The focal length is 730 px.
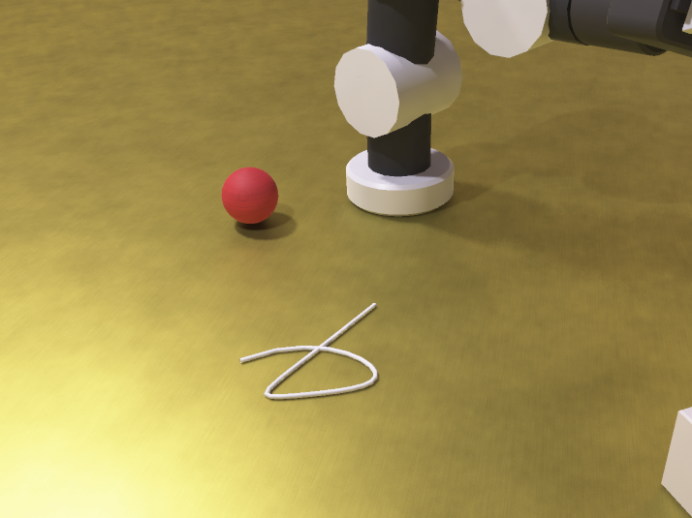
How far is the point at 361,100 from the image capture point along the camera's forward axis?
0.70m

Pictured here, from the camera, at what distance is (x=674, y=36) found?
478 mm

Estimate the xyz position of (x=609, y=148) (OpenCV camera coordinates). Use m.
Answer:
(0.311, -0.131, 0.862)

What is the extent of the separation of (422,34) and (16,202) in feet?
1.58

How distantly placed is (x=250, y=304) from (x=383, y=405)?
0.550 ft

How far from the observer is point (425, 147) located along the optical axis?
0.74 m

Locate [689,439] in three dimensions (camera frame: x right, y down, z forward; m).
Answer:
(0.188, 0.098, 0.400)

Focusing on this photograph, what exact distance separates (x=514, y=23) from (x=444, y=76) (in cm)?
10.9

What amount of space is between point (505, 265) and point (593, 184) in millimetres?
200

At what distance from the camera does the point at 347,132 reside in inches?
37.39

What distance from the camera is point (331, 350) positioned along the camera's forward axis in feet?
1.82

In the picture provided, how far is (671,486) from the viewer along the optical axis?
1.395 feet

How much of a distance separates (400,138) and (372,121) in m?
0.04

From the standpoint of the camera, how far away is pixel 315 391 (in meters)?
0.52

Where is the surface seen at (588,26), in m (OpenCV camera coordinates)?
(0.187, -0.179, 0.560)

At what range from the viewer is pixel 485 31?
63.2cm

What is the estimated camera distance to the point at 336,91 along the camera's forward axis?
2.377 ft

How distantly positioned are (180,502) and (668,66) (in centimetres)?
100.7
